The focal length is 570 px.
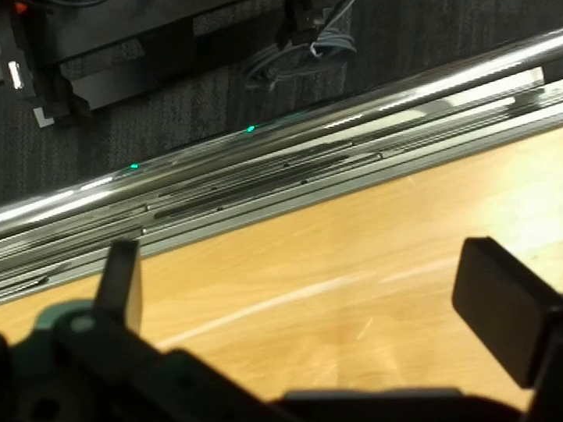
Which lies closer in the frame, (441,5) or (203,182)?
(203,182)

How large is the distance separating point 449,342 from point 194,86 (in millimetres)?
980

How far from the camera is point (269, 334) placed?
40.2cm

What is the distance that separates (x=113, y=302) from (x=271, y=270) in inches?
11.10

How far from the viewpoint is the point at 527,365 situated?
13.6 cm

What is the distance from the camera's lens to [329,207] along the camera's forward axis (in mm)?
402

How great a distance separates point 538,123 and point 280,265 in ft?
0.67

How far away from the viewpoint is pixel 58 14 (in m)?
0.43

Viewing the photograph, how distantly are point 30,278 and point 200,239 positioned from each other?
135mm

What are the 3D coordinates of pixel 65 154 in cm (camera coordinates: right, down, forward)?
(-48.8, -12.8, 125.4)

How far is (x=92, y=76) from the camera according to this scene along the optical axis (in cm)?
118.7

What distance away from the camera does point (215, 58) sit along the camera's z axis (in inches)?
49.14

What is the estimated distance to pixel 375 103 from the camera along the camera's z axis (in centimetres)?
42.2

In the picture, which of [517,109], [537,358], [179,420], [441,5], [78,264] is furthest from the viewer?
[441,5]

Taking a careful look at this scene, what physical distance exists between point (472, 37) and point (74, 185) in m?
1.08

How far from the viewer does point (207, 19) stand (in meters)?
1.24

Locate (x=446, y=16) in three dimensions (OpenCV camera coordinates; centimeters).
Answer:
(33.9, -40.5, 127.2)

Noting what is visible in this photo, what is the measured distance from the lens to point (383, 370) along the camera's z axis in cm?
40.9

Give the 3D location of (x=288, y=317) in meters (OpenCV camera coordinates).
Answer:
(0.004, 0.075, 0.403)

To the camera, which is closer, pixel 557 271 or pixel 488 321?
pixel 488 321

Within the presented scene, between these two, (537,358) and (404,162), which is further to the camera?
(404,162)

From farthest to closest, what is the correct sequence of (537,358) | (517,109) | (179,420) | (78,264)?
(517,109) → (78,264) → (537,358) → (179,420)

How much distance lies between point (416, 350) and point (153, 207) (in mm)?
214
